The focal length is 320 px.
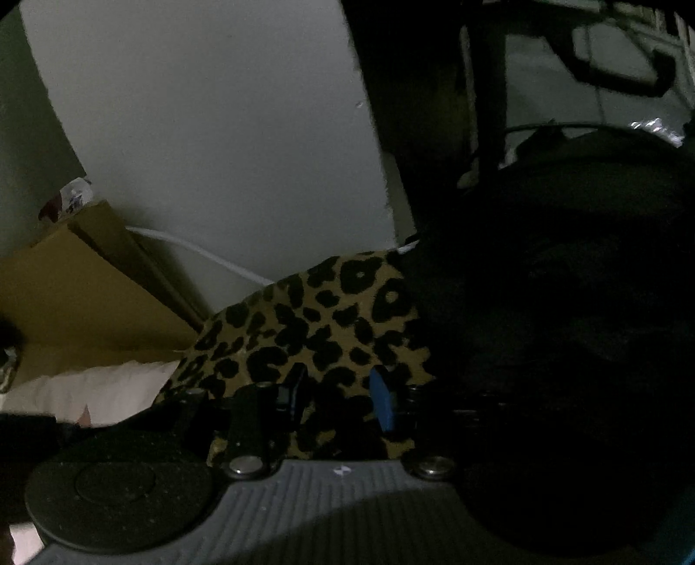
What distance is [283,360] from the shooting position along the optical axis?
0.180 metres

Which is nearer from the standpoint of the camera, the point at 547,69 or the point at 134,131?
the point at 134,131

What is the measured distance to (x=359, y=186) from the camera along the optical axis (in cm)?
21.0

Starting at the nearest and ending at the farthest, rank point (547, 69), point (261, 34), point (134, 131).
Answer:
point (261, 34) < point (134, 131) < point (547, 69)

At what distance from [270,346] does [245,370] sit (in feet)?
0.068

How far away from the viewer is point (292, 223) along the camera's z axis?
9.04 inches

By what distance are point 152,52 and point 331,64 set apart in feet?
0.397

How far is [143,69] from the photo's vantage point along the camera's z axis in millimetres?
147

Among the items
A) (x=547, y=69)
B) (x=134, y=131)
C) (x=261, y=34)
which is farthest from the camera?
(x=547, y=69)

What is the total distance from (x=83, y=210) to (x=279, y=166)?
0.165 metres

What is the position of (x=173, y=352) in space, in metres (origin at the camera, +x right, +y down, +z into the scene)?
(-0.182, 0.061, 0.314)

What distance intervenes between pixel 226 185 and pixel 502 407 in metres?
0.212

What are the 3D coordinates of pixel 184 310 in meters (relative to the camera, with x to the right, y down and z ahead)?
(-0.160, 0.015, 0.301)

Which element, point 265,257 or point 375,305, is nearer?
point 375,305

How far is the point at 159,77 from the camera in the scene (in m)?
0.153

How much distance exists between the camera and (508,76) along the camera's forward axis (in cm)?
24.4

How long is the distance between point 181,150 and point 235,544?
22.8 centimetres

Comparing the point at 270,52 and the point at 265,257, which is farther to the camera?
the point at 265,257

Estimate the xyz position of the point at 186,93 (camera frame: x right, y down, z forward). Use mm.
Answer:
(-101, -131, 163)

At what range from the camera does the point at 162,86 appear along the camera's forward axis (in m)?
0.158

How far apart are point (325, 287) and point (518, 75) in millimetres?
293

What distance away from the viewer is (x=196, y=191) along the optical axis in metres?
0.214

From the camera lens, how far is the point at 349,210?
0.222 metres
